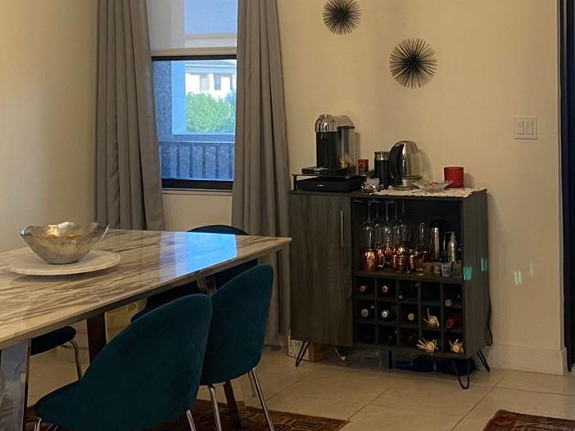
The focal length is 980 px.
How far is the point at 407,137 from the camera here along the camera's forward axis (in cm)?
511

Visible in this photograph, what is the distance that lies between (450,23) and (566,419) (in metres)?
2.00

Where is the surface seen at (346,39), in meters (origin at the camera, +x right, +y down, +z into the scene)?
(0.32, -0.94, 5.18)

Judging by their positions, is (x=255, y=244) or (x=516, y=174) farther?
(x=516, y=174)

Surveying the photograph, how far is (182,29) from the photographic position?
18.7 ft

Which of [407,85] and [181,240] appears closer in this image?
[181,240]

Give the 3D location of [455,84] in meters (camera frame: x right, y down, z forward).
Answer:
(0.86, -0.67, 4.94)

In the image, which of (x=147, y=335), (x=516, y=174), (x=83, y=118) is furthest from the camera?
(x=83, y=118)

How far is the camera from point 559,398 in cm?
450

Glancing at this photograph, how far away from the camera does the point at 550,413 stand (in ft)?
14.1

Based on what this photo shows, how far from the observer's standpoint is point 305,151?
5.38m

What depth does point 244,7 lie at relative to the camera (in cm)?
528

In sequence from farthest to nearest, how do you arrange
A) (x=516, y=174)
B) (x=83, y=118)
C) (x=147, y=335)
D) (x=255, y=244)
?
(x=83, y=118) → (x=516, y=174) → (x=255, y=244) → (x=147, y=335)

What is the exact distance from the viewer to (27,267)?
365 cm

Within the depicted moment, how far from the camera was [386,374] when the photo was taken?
16.3 ft

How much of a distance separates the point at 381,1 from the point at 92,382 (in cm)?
280

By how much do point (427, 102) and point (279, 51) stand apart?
0.88m

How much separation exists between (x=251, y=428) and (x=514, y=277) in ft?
5.09

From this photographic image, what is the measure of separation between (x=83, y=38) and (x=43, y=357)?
180cm

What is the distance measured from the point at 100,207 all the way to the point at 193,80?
2.97 feet

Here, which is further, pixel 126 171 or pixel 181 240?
pixel 126 171

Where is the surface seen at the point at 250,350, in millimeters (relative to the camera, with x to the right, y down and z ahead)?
(-132, 486, 3663)

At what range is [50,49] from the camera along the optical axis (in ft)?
17.9
